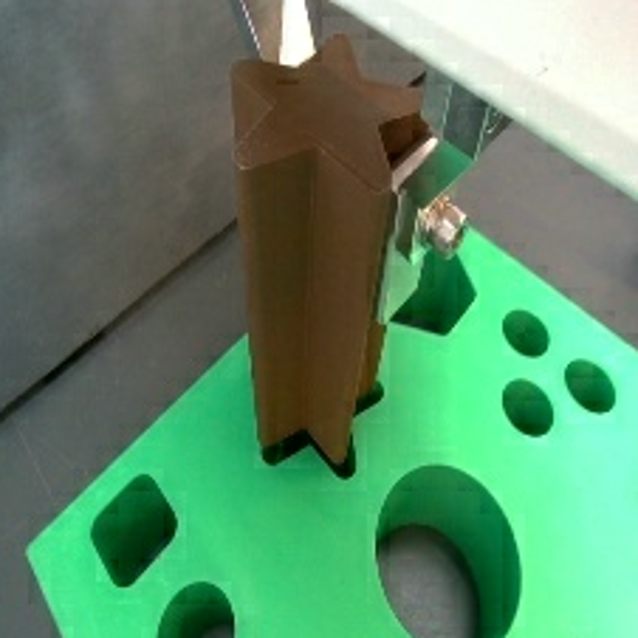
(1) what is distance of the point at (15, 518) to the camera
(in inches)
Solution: 8.4 inches
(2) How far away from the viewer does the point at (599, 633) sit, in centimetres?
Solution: 14.8 centimetres
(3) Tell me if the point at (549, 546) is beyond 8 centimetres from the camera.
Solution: yes
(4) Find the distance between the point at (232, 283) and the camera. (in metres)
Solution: 0.291 metres
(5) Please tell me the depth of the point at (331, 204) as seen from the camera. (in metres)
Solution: 0.119 metres
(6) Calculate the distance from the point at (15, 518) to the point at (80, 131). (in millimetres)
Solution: 165 millimetres
